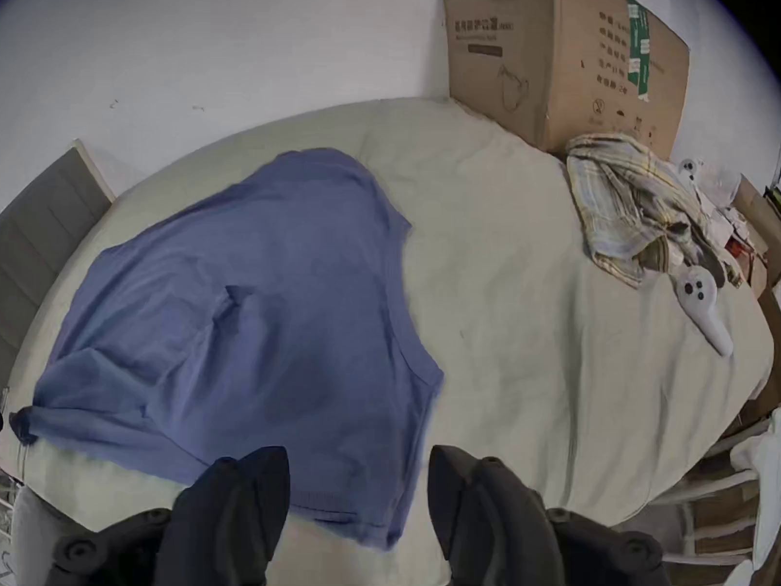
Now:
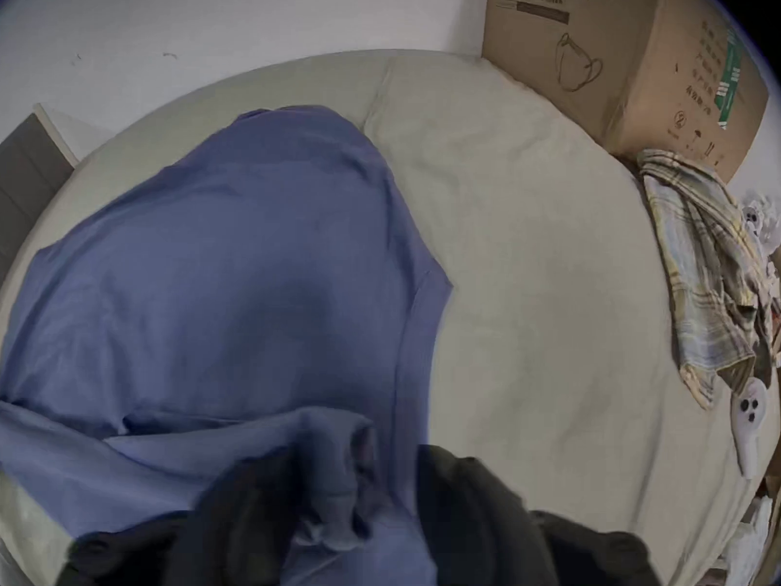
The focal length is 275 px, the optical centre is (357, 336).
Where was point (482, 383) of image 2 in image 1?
[431, 259]
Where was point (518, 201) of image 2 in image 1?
[456, 185]
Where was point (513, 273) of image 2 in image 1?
[449, 217]
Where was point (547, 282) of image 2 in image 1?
[471, 218]
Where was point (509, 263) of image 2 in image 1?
[447, 213]
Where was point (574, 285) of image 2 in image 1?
[491, 219]
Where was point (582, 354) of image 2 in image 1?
[497, 247]
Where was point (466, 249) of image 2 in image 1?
[421, 209]
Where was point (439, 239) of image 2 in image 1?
[406, 207]
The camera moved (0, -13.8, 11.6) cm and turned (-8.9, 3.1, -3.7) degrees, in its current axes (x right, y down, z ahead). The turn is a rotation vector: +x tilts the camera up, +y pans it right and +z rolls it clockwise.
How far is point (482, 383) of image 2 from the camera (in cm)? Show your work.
Same point in image 1: (431, 259)
Lens distortion: too large to triangulate
Estimated depth: about 13.7 cm
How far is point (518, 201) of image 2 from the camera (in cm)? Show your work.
Same point in image 1: (456, 185)
Lens distortion: too large to triangulate
Estimated depth: about 19.0 cm
